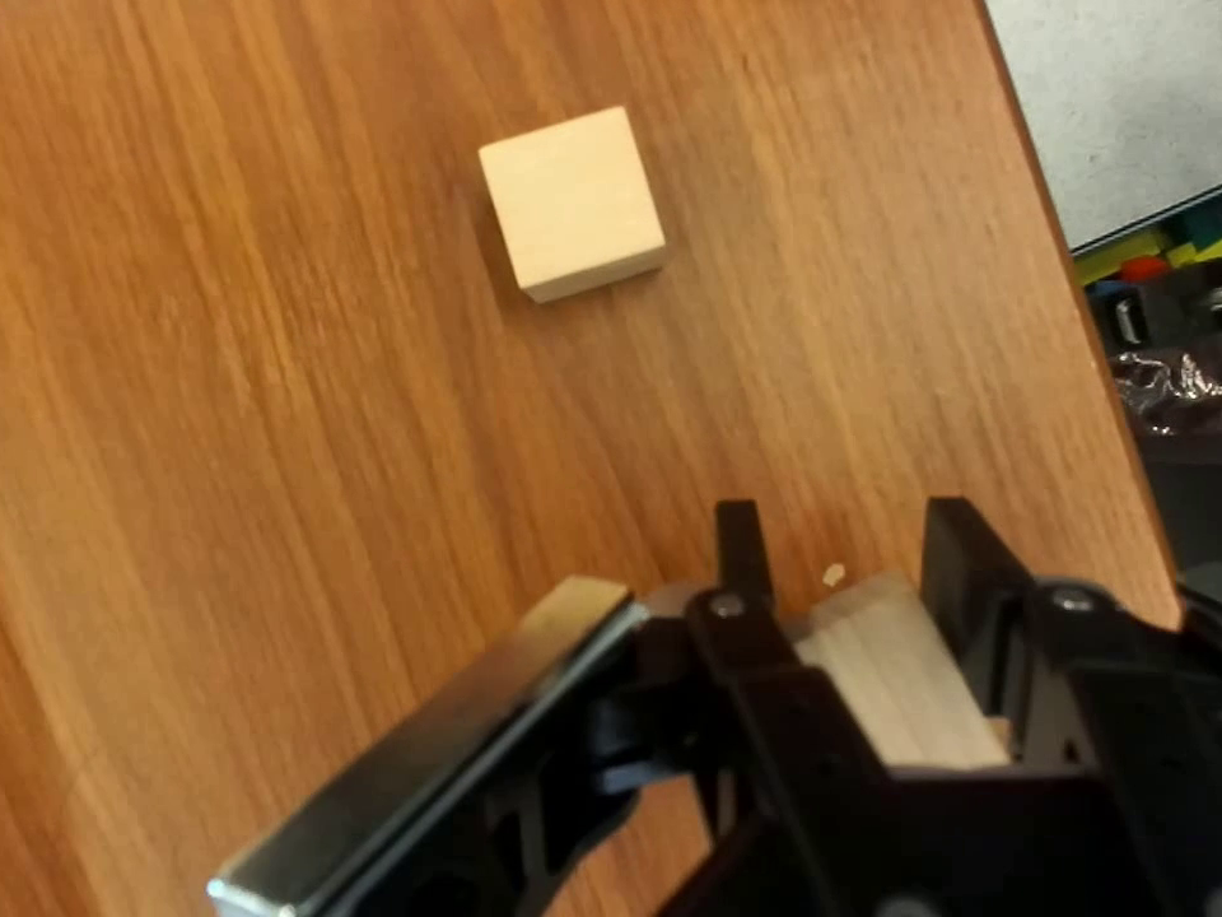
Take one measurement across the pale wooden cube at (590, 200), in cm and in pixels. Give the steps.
Real size ~ 3.1 cm
Edges: (501, 228), (649, 183)
Apparent size = sqrt((649 - 501)**2 + (228 - 183)**2) = 155 px
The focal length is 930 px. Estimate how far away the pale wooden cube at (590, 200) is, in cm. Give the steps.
Depth = focal length * real size / apparent size = 930 * 3.1 / 155 = 18.6 cm
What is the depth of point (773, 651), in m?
0.116
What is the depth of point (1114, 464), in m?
0.224
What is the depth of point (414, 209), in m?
0.222
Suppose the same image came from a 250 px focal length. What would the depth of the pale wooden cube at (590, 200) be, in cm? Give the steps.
Depth = focal length * real size / apparent size = 250 * 3.1 / 155 = 5.0 cm
